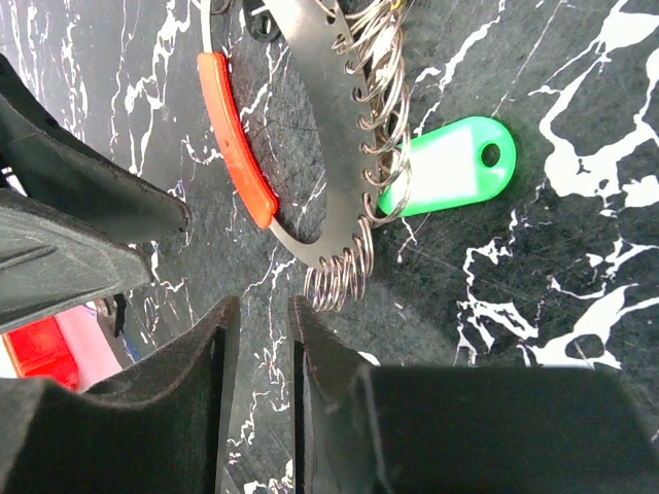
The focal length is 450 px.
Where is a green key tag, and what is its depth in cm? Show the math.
Location: (463, 154)
Opposite edges: (436, 130), (454, 207)
Span in the image = √((454 − 436)² + (207 − 130)²) = 79 px
Real span ≈ 2.2 cm
Depth = focal length × real span ÷ span in the image = 450 × 2.2 ÷ 79 = 12.5 cm
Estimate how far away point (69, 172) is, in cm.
20.2
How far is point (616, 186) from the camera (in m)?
0.099
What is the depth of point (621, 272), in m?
0.102
